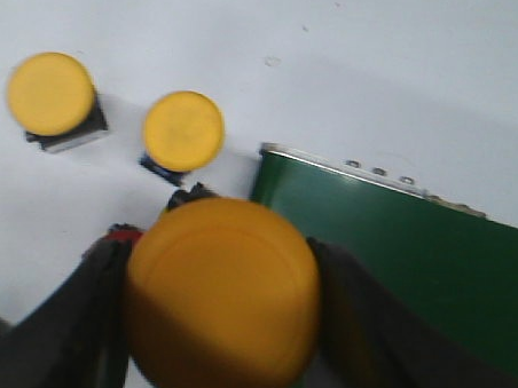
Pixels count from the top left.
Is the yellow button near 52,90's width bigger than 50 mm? no
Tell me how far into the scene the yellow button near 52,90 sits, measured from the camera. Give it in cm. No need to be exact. about 25 cm
